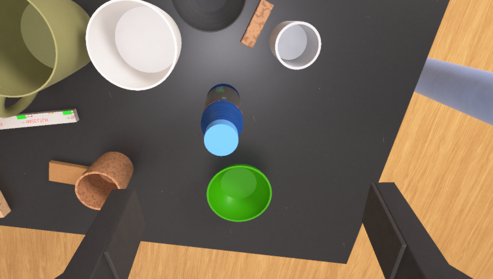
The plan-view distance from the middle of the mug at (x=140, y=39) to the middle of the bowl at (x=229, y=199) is 0.22 m.
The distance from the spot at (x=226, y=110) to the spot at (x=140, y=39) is 0.15 m.
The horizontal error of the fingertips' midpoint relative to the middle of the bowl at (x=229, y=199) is 0.14 m.
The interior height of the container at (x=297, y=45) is 0.05 m.
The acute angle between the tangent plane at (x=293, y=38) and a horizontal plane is 0°.
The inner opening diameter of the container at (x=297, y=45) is 0.04 m.
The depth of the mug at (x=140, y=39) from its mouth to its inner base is 0.06 m.
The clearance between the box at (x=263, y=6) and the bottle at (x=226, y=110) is 0.05 m.
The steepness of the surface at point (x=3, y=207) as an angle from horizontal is 90°.
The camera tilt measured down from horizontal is 68°.
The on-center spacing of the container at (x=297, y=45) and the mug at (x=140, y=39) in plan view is 0.16 m.
